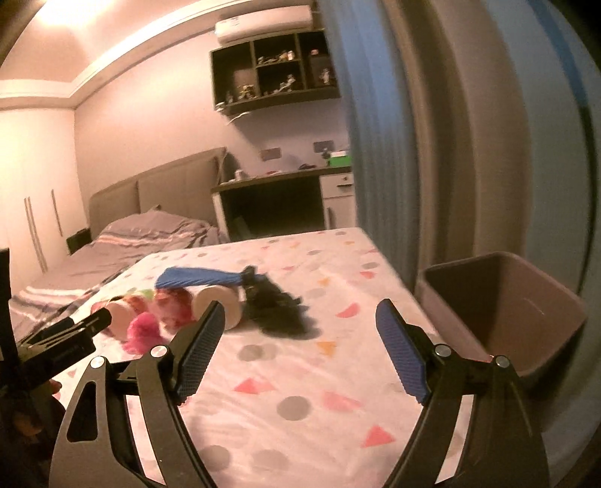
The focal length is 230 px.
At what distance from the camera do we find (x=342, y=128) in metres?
1.798

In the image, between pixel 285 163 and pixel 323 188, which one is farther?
pixel 285 163

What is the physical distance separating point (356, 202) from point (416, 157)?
0.884 m

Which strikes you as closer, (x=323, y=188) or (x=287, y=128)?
(x=323, y=188)

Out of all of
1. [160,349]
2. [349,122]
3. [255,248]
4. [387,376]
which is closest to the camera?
[160,349]

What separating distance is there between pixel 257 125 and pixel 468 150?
181.5 cm

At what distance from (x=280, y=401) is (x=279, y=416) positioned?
1.9 cm

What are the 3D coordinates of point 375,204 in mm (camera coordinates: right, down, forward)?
(335, -184, 983)

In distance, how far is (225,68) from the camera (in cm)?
149.8

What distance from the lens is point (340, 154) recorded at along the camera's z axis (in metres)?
1.643

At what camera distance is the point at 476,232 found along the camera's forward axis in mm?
376

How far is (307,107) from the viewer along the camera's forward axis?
173.6 cm

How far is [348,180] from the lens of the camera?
138.9cm

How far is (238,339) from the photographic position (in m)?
0.296

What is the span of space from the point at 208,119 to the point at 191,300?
6.495 feet

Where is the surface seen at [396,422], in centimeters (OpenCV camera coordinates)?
(8.6, 15.8, 15.0)

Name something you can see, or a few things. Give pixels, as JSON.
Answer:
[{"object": "bin", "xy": [503, 311]}]

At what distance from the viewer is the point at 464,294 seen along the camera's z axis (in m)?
0.324
